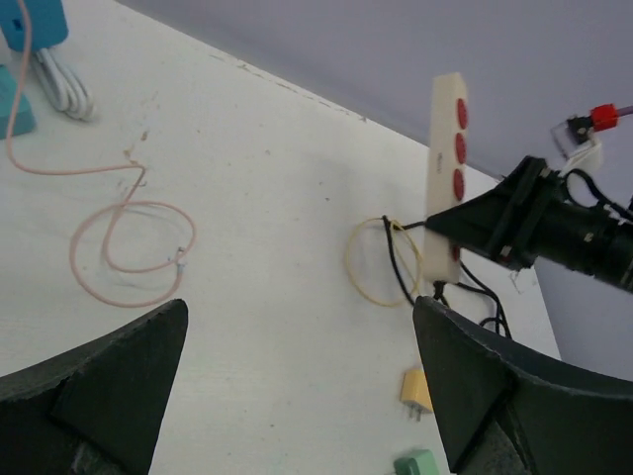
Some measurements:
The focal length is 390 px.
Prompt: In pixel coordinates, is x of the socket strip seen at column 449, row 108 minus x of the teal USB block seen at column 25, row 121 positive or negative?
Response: Positive

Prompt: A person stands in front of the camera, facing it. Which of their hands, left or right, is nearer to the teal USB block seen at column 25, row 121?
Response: Right

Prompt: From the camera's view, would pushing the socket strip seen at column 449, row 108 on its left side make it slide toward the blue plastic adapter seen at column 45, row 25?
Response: No

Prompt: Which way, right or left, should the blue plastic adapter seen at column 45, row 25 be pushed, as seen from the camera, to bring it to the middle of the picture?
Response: Right

